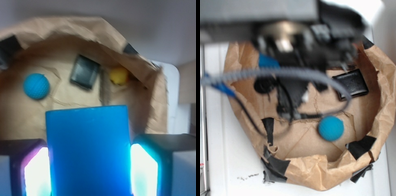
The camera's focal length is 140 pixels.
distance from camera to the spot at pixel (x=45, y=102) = 9.1 inches
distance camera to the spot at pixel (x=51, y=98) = 9.3 inches
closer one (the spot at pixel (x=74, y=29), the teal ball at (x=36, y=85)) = The spot at pixel (x=74, y=29)
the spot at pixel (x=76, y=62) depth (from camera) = 9.4 inches
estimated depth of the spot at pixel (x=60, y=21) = 6.4 inches
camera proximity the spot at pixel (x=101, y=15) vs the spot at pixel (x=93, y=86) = The spot at pixel (x=101, y=15)
